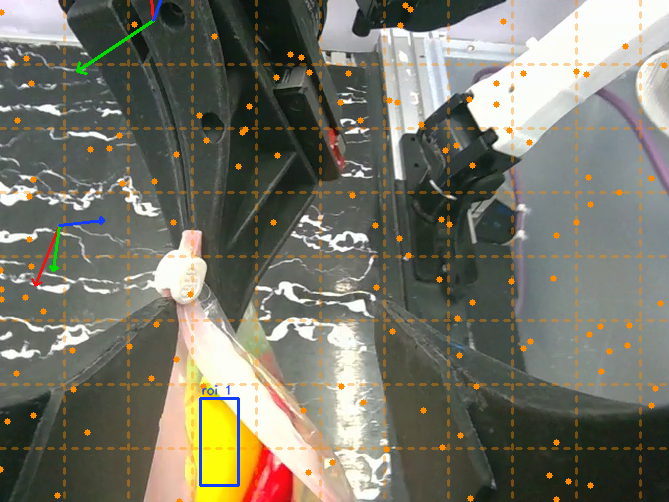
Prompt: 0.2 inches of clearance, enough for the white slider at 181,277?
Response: No.

